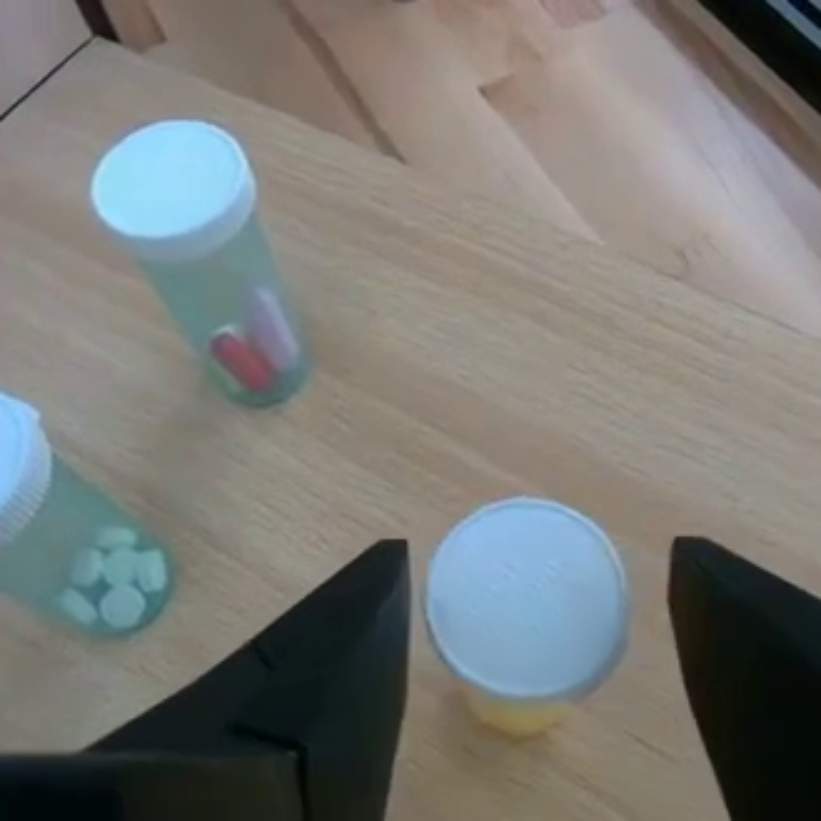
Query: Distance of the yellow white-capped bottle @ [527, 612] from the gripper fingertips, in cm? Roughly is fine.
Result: About 1 cm
